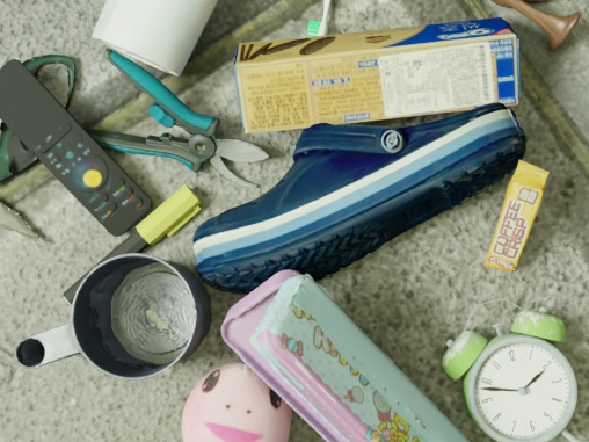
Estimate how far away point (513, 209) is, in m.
0.768
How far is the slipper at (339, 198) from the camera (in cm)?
76.9
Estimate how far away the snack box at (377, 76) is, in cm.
79.0
